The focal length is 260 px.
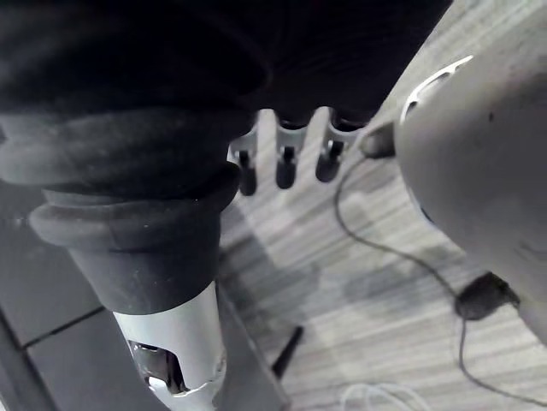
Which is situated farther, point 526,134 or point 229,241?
point 229,241

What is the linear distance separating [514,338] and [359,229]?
37.5 cm

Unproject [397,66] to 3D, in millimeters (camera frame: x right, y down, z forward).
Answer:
(39, -45, 77)

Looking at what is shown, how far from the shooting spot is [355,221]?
23.86 inches

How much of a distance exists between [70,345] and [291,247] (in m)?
0.500

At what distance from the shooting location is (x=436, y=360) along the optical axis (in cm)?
59.3

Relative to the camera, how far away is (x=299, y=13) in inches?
1.87

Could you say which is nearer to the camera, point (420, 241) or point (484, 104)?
point (484, 104)

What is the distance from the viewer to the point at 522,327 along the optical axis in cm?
50.3

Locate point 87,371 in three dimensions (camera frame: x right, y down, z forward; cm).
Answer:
(-22.8, 19.8, 32.5)

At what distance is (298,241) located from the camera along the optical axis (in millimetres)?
687

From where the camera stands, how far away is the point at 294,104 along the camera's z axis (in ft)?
0.291

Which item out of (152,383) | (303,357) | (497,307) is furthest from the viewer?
(303,357)

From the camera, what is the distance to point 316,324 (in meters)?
0.720

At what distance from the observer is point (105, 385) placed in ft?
1.087

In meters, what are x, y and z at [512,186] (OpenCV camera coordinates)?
(0.105, -0.013, 0.108)

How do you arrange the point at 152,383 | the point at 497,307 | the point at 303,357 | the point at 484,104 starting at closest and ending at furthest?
the point at 152,383 < the point at 484,104 < the point at 497,307 < the point at 303,357

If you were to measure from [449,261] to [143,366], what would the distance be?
2.059 feet

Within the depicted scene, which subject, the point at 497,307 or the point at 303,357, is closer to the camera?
the point at 497,307

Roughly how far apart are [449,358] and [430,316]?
0.108 metres

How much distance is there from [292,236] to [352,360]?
0.371 metres

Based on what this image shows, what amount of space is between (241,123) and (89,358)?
0.410 m

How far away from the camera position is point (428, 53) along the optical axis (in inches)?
18.70
